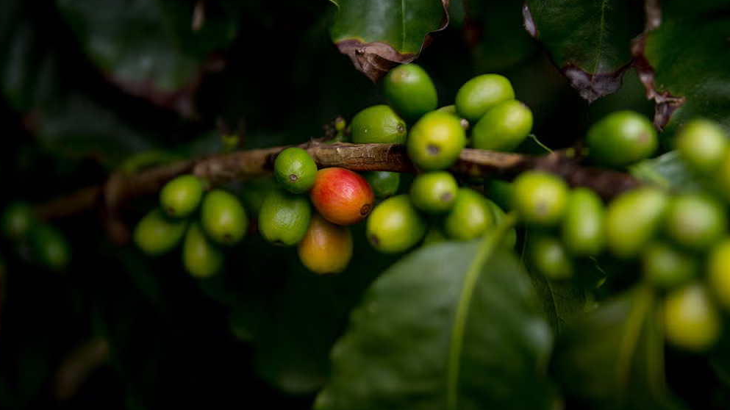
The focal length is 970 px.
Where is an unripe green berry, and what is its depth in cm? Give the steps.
Position in the image: (395, 225)
Edge pixels: (368, 240), (418, 212)
Size in the image = √((418 - 368)² + (240 - 212)²) = 57 px
True size ≈ 1.3 cm
Distance = focal length · true size / size in the image = 970 · 1.3 / 57 = 22.1 cm
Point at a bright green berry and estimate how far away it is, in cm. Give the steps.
Position in the image: (622, 139)
Edge pixels: (589, 147), (656, 131)
Size in the image = √((656 - 589)² + (147 - 131)²) = 69 px
True size ≈ 1.5 cm
Distance = focal length · true size / size in the image = 970 · 1.5 / 69 = 21.1 cm
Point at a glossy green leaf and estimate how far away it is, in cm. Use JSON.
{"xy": [628, 380], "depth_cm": 19.5}
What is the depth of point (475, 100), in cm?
22.9
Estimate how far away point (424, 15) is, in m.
0.262
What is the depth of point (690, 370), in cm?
25.4
